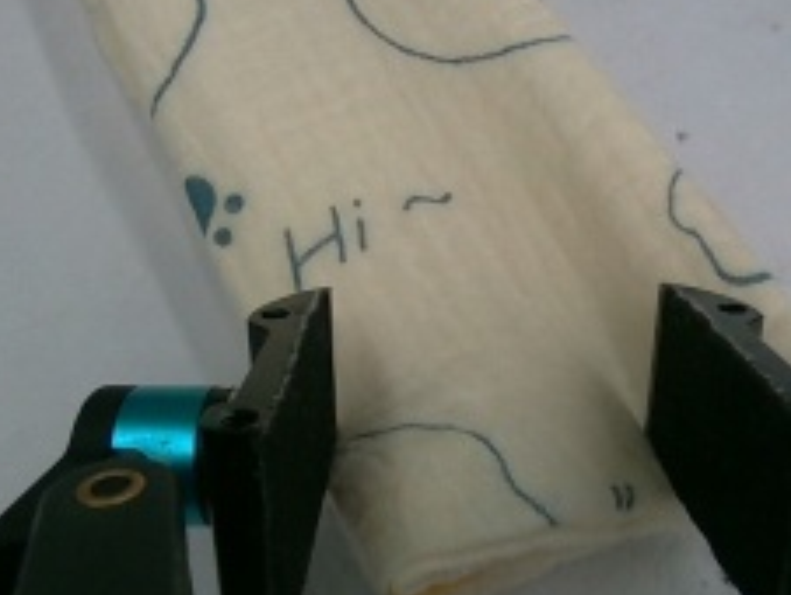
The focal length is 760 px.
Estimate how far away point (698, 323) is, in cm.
8.3
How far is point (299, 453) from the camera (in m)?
0.08
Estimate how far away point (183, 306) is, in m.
0.13
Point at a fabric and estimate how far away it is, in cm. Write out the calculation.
Position in the image: (425, 169)
Endpoints: (224, 280), (608, 86)
Size in pixels = √((608 - 224)² + (280 - 86)²) = 430 px
True size ≈ 7.0 cm
Distance from the camera = focal length × true size / size in pixels = 760 × 7.0 / 430 = 12.4 cm
